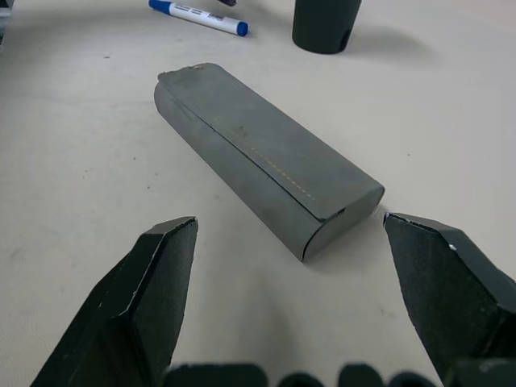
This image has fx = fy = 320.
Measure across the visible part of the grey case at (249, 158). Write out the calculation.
Physical span ≈ 5.0 cm
Opposite edges: (226, 182), (290, 119)
Span in the image = √((290 - 226)² + (182 - 119)²) = 90 px
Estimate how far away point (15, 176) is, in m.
0.167
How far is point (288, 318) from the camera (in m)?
0.127
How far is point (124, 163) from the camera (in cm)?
18.1
